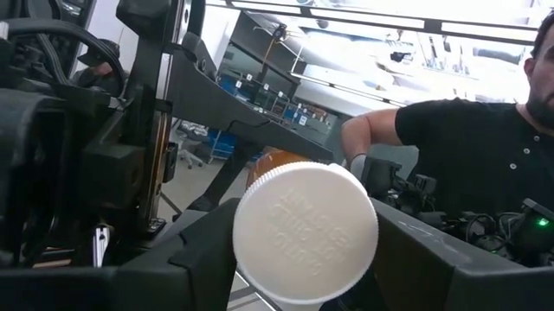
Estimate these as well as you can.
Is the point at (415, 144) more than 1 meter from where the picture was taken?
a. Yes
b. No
b. No
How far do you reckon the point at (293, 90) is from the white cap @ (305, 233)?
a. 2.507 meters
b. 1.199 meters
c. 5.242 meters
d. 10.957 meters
c. 5.242 meters
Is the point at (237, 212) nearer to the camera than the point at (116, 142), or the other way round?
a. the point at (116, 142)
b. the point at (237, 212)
b. the point at (237, 212)
